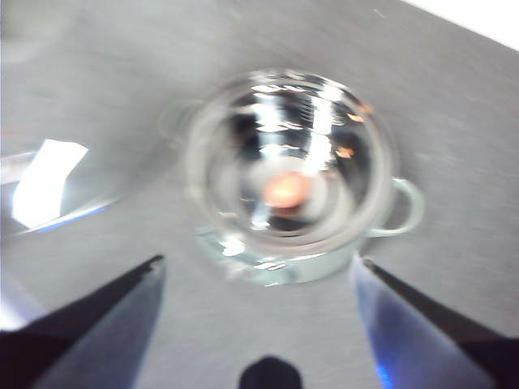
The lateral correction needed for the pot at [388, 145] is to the right.
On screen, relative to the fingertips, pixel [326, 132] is higher.
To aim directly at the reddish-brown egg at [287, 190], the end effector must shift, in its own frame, down.
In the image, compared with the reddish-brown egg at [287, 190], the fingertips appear lower.
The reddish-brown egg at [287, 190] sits 324 mm from the gripper's fingertips.
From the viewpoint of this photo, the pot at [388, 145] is 405 mm away.
